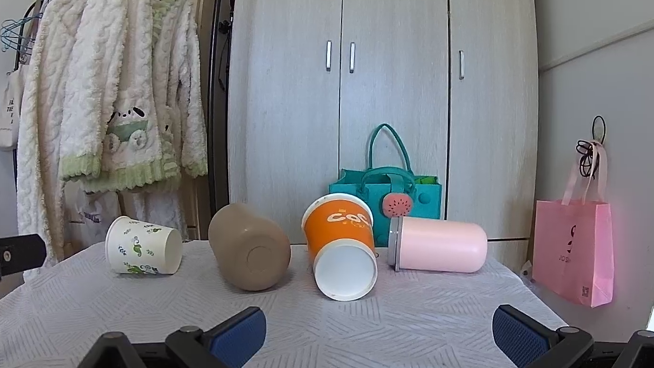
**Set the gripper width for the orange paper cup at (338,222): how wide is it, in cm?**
Approximately 6.4 cm.

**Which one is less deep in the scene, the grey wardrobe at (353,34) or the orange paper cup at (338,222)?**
The orange paper cup.

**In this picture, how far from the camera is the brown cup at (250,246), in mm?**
Approximately 317 mm.

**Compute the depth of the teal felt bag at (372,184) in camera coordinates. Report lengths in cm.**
Approximately 90.5 cm.

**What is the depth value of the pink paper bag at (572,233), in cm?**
Approximately 85.9 cm.

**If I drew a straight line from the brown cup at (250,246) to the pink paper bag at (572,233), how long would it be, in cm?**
Approximately 84.7 cm.

